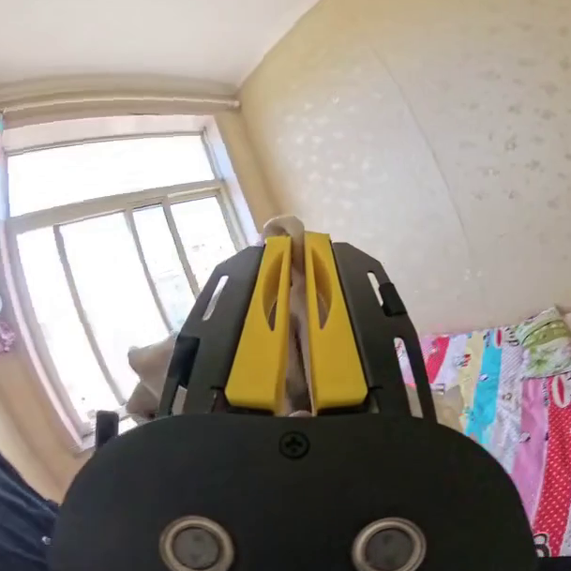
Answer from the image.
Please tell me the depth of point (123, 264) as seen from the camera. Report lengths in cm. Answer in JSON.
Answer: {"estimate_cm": 167.2}
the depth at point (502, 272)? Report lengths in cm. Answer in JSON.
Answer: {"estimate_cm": 112.5}
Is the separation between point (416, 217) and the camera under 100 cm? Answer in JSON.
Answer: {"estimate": false}
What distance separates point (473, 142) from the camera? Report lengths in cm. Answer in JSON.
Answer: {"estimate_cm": 102.0}
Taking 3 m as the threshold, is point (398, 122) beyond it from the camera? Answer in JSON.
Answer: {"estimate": false}
